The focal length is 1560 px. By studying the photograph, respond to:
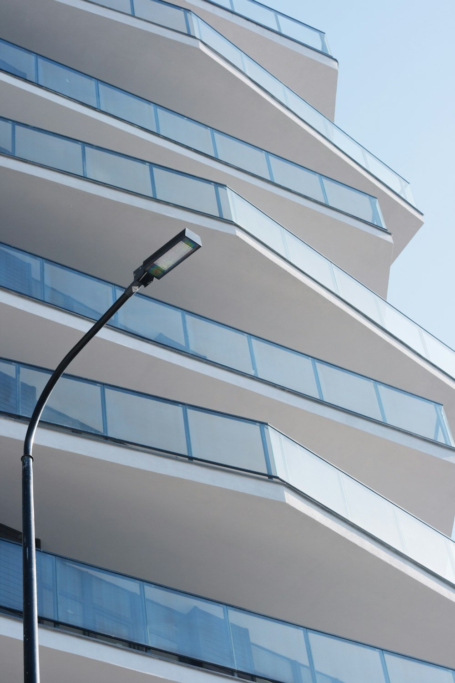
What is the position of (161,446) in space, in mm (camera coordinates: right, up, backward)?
(-888, -1423, -21036)

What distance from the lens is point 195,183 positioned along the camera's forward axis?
2974 cm

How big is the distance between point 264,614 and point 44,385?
18.1 ft

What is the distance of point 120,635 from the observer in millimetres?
17381

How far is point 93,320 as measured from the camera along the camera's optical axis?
79.4 ft

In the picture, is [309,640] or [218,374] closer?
[309,640]

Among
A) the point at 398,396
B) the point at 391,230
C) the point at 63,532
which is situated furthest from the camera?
the point at 391,230

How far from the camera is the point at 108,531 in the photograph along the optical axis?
850 inches

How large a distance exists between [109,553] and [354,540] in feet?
11.8

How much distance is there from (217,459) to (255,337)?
6164 millimetres

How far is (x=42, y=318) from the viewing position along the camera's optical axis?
2327 centimetres

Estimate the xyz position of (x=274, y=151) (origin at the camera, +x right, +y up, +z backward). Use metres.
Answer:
(1.18, 4.80, -39.34)

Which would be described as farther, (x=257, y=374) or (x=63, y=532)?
(x=257, y=374)

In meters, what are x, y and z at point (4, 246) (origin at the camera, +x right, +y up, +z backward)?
(-3.50, 1.49, -24.45)

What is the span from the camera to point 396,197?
4118 cm

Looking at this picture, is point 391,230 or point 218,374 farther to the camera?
point 391,230

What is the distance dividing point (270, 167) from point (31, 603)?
81.6 feet

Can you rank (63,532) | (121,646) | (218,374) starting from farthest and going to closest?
(218,374) > (63,532) > (121,646)

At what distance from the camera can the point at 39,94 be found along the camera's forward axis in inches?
1180

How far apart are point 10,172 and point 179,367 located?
4783mm

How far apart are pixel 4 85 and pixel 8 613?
15.3m

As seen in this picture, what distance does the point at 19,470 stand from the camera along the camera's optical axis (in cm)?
1993

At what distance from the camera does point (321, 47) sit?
44.5 meters
